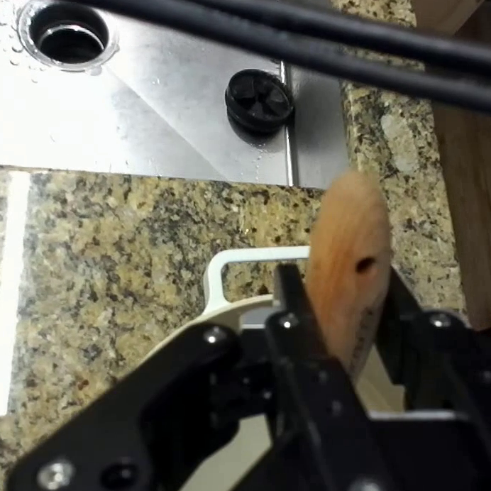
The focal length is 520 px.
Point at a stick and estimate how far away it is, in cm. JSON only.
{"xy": [350, 244], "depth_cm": 13.7}
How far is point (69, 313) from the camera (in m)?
0.374
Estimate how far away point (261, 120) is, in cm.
62.1
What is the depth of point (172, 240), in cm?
40.9
